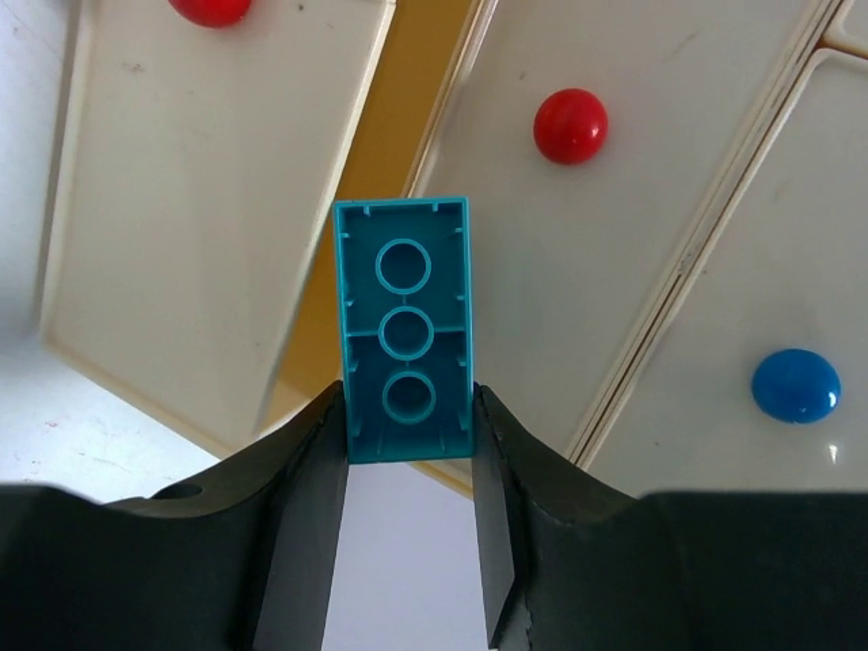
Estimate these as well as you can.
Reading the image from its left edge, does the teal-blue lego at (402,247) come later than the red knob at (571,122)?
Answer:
no
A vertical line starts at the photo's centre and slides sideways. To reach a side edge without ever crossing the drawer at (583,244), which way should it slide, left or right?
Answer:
left
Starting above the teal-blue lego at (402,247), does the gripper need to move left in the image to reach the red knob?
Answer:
no
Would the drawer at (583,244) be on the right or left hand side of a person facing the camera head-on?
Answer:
left
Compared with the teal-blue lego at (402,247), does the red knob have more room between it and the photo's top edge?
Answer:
no
